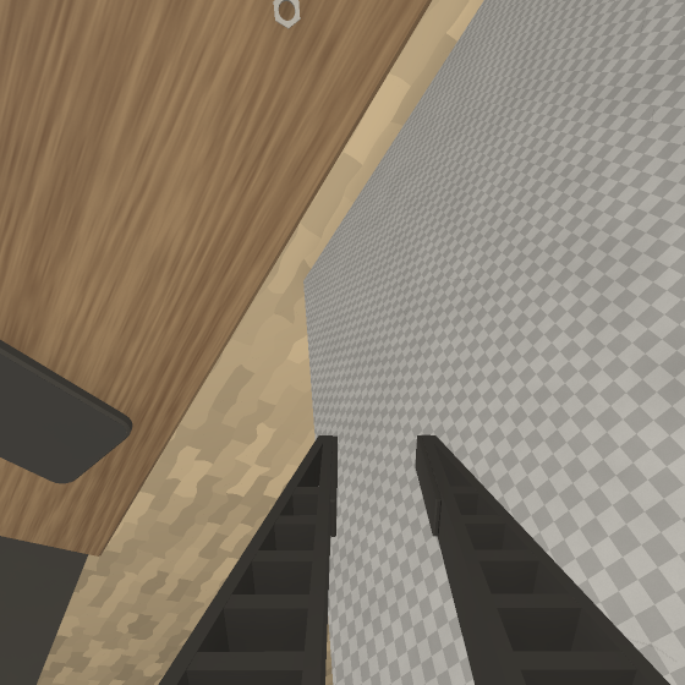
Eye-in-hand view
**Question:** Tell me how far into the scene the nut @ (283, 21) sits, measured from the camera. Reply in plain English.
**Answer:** Approximately 16.6 centimetres.

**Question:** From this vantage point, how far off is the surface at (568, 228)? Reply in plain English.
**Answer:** About 37.4 centimetres.

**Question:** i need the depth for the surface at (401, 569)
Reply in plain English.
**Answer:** Roughly 37.3 centimetres from the viewpoint.

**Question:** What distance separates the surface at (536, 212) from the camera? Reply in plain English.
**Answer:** The depth is 42.0 centimetres.

